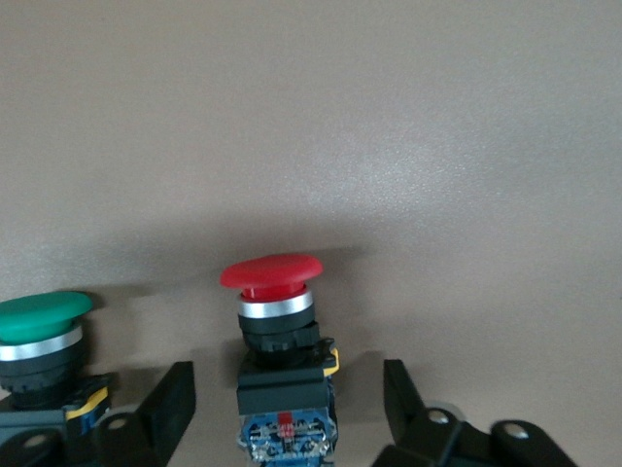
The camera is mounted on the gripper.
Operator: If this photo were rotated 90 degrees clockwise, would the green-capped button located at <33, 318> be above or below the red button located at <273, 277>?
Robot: above
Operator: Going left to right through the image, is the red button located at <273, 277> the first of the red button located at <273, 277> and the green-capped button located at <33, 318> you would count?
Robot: no
